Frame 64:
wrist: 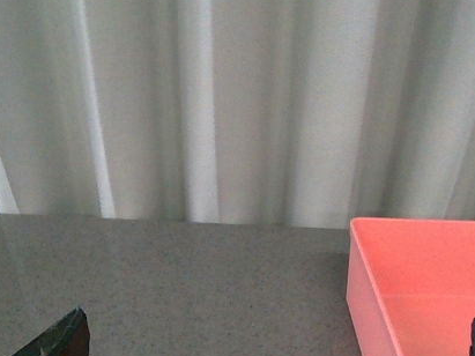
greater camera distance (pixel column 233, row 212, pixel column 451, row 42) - Pixel column 233, row 212
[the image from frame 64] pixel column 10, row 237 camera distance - 0.655 metres
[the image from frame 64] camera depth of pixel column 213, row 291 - 0.548 metres
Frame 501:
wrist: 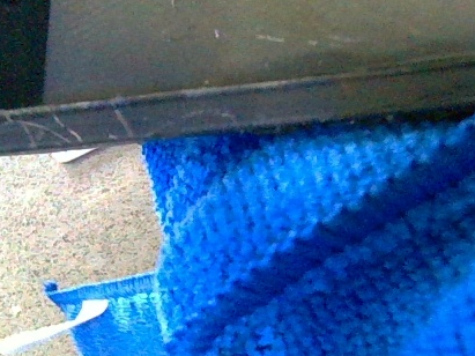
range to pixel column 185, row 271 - 0.068 metres
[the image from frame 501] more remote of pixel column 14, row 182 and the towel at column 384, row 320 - Pixel column 14, row 182
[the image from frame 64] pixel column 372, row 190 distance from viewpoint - 0.700 metres
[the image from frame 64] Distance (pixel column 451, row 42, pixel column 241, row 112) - 0.273 metres
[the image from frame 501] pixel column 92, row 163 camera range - 0.469 metres
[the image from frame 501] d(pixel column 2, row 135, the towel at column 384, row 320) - 0.057 metres
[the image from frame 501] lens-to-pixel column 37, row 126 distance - 0.062 metres
